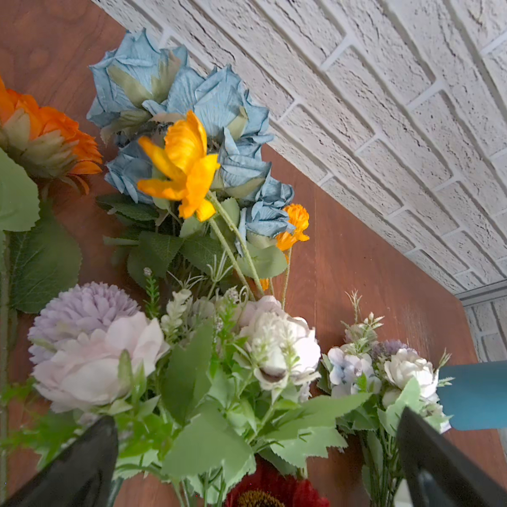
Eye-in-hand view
Working up from the photo's lower edge, would the red daisy be met sooner than the white bloom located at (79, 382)? -> Yes
Which direction, right or left as seen by the camera, moves the red daisy horizontally farther from the white bloom? -> Right
A cursor meant for the white bloom was placed on the red daisy by mistake. Which direction, as seen in this photo, corrects it: left or right? -> Left
In a coordinate system for this image where y increases upward, would the white bloom get a lower y value than the red daisy? -> No
